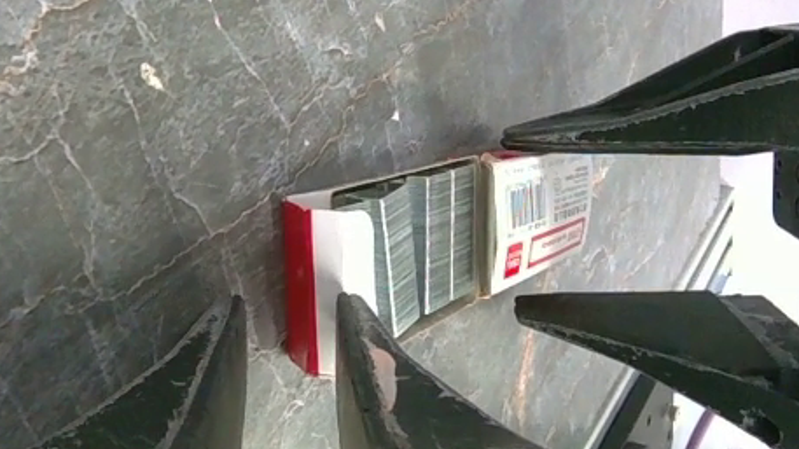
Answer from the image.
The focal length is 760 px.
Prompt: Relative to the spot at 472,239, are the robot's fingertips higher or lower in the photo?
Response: lower

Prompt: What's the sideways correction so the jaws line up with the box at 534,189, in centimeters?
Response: 7.1 to the right

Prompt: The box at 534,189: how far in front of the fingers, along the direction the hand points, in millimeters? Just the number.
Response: 66

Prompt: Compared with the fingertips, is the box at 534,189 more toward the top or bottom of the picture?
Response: top

